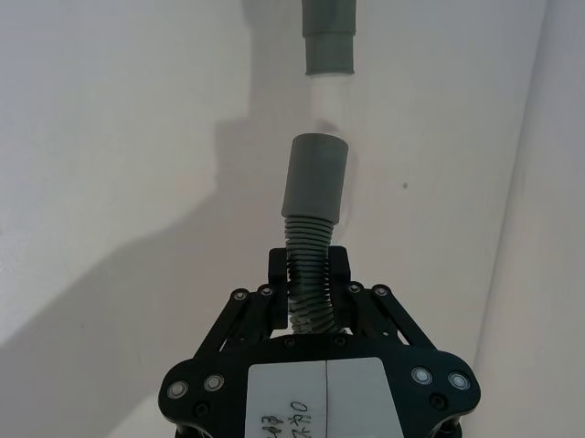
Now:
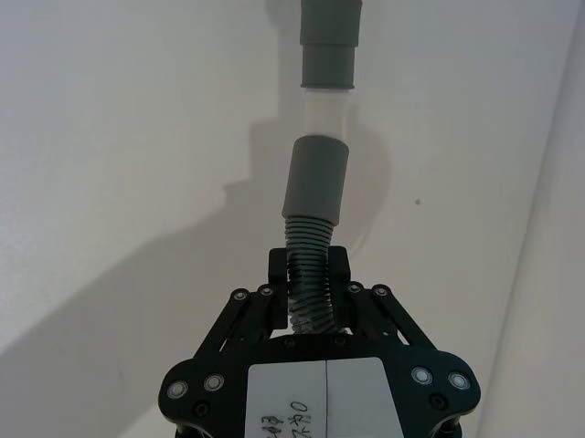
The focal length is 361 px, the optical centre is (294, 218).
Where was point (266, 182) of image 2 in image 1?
[270, 165]
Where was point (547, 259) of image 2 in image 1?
[525, 236]
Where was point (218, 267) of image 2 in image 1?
[227, 245]
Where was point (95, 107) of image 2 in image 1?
[112, 95]
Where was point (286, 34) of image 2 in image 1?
[286, 28]
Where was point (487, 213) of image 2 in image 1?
[470, 194]
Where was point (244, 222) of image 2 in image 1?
[250, 202]
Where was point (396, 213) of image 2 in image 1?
[388, 193]
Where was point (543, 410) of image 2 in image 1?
[525, 378]
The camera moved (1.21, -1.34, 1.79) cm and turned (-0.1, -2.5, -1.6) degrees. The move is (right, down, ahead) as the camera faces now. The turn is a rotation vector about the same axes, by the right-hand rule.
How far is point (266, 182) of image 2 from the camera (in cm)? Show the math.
In image 1: (270, 165)
Lens distortion: small
Without the rotation = (270, 165) rotated by (0.1, 2.5, 1.6) degrees = (287, 164)
Disparity in x = 287 − 266 = 21 px
Pixels from centre = 287 − 294 = -7 px
Depth = (focal length × move right − pixels from centre × move ahead) / disparity = (361 × 1.21 − (-7) × 1.79) / 21 = (436.81 − (-12.53)) / 21 = 449.34 / 21 = 21.4 cm
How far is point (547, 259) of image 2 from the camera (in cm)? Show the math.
In image 1: (525, 236)
Lens distortion: small
Without the rotation = (525, 236) rotated by (0.1, 2.5, 1.6) degrees = (547, 243)
Disparity in y = 243 − 259 = -16 px
Pixels from centre = 243 − 218 = 25 px
Depth = (focal length × move down − pixels from centre × move ahead) / disparity = (361 × (-1.34) − 25 × 1.79) / (-16) = (-483.74 − 44.75) / (-16) = -528.49 / (-16) = 33.0 cm
